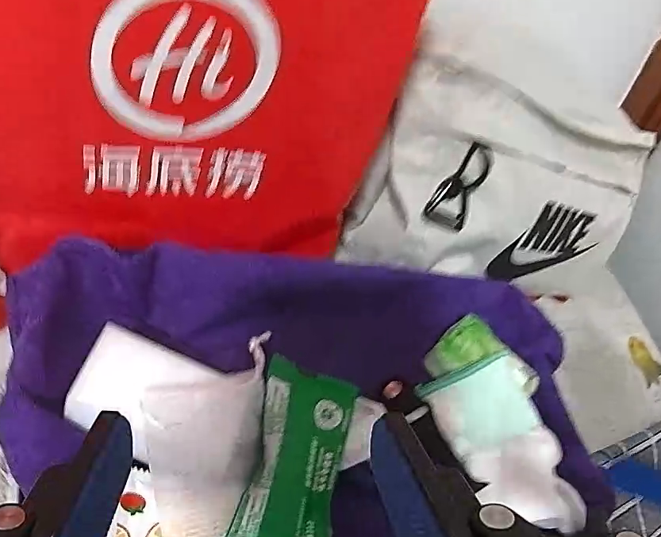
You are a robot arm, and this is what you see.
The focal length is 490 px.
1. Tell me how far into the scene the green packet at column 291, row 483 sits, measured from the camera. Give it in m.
0.22m
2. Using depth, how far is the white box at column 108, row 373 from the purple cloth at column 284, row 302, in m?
0.12m
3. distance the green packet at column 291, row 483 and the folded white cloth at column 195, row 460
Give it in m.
0.05m
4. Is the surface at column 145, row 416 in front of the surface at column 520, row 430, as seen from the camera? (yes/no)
yes
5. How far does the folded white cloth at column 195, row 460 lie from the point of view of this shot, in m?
0.20m
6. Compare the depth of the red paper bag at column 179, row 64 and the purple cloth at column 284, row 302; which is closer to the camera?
the red paper bag
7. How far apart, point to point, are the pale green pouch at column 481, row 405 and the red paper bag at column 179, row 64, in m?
0.25m
